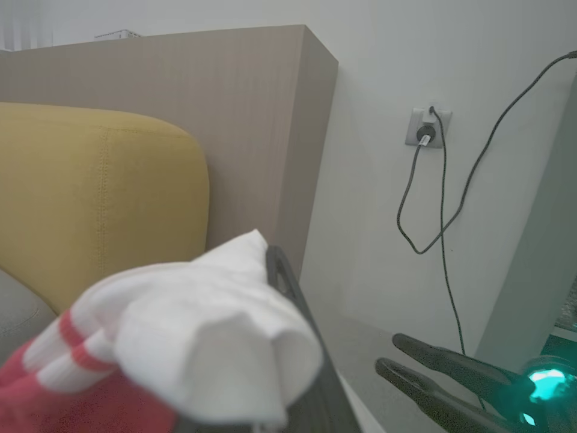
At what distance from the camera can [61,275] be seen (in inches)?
19.43

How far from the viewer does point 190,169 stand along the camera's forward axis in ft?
2.092

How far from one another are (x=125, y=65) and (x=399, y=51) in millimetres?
703

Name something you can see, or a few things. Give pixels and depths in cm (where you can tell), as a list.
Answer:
- pale cabinet (551, 199)
- wooden panel (214, 114): 68.5 cm

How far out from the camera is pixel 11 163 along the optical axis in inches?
20.93

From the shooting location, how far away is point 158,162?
552 mm

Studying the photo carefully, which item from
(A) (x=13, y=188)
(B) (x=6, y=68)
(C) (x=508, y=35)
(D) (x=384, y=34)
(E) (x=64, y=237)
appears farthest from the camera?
(B) (x=6, y=68)

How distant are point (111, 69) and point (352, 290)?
0.936 metres

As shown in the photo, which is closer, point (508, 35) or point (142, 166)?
point (142, 166)

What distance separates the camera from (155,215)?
556mm

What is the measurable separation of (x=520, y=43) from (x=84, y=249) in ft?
3.207

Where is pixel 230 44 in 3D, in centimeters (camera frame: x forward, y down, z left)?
(63.1, -36.9, 12.5)

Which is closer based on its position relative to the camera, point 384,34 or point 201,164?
point 201,164

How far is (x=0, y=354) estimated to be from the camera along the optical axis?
0.386 meters

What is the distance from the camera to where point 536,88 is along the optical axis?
2.212 feet

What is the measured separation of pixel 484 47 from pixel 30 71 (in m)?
1.359

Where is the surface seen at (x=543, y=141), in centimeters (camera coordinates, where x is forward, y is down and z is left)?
(67.9, -16.4, -55.9)

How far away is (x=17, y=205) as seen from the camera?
529mm
